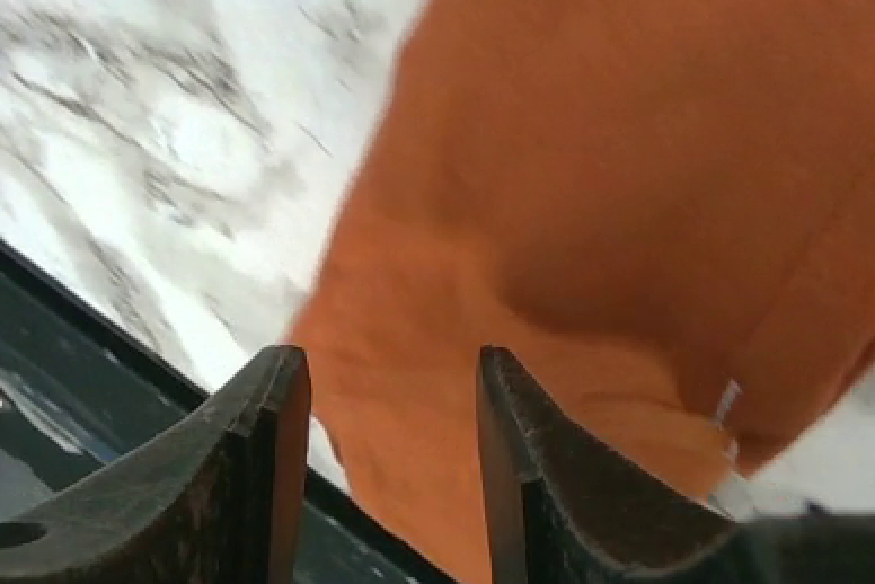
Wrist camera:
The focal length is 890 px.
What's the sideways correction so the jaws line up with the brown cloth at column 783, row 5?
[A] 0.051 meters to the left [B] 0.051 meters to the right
B
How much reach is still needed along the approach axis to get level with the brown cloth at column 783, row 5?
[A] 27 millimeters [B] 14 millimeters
B
